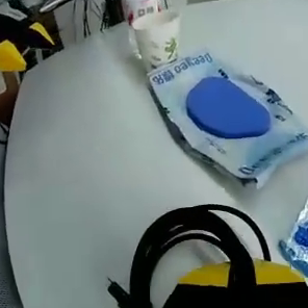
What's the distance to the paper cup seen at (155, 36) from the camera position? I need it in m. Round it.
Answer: 0.25 m
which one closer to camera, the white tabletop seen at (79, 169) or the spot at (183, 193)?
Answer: the spot at (183, 193)
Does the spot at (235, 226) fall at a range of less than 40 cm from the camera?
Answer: yes
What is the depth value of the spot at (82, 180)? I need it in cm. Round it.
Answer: 22 cm
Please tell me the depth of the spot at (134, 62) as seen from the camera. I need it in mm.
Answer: 352 mm
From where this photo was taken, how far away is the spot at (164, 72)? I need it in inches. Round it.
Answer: 11 in
